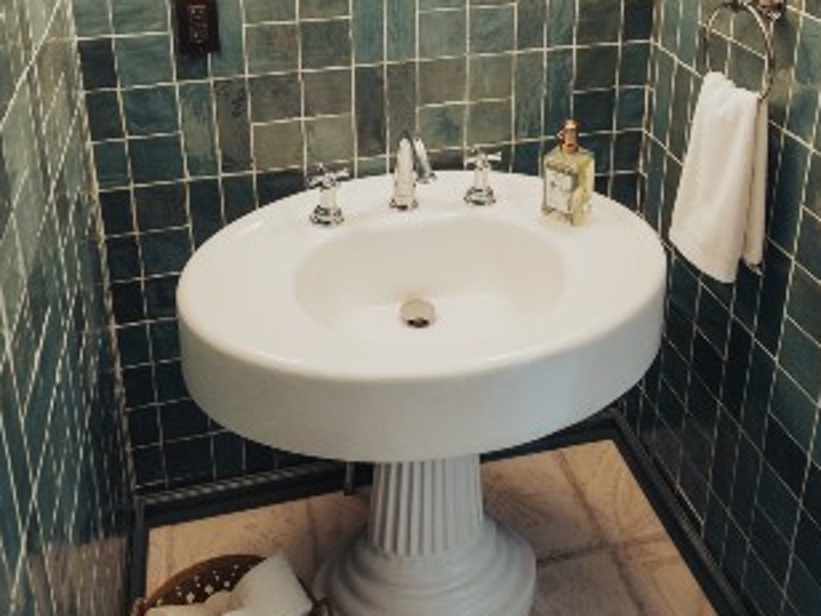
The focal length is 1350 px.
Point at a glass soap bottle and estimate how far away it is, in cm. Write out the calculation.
Pixel: (569, 177)
Edges: (569, 121), (569, 222)
Span in pixels = 222 - 121 = 101 px
Real span: about 16.2 cm
Distance from the camera = focal length * real span / span in pixels = 1350 * 16.2 / 101 = 216.5 cm
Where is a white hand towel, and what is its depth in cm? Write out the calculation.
Pixel: (723, 182)
Edges: (715, 278), (729, 81)
Span in pixels = sqrt((729 - 715)^2 + (278 - 81)^2) = 197 px
Real span: about 30.1 cm
Distance from the camera = focal length * real span / span in pixels = 1350 * 30.1 / 197 = 206.3 cm
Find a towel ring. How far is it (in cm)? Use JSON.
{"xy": [763, 20], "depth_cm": 201.3}
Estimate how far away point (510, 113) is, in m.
2.390
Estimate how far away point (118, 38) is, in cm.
217.1
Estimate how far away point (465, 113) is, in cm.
237.0
